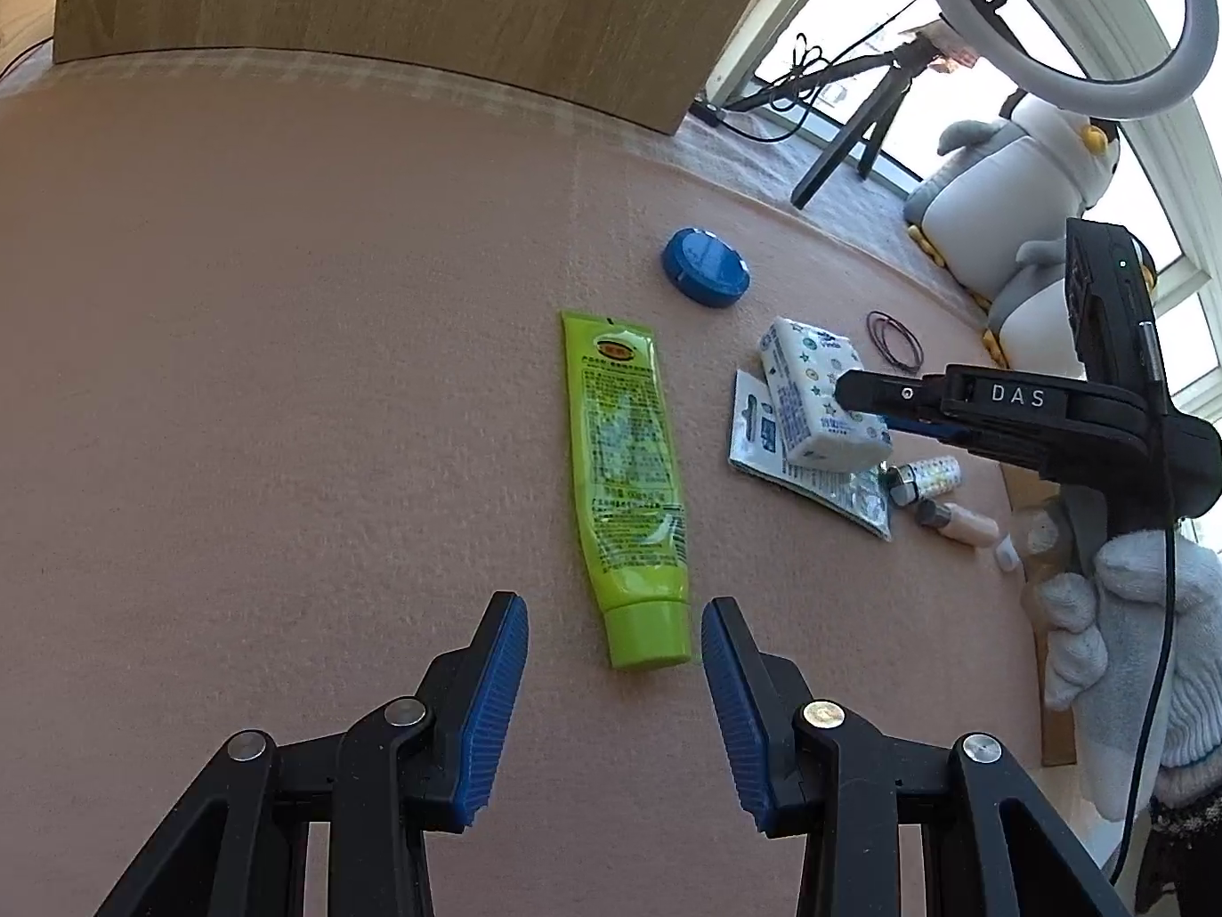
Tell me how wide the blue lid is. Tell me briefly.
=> About 0.048 metres.
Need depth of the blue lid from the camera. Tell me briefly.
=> Maybe 0.272 metres.
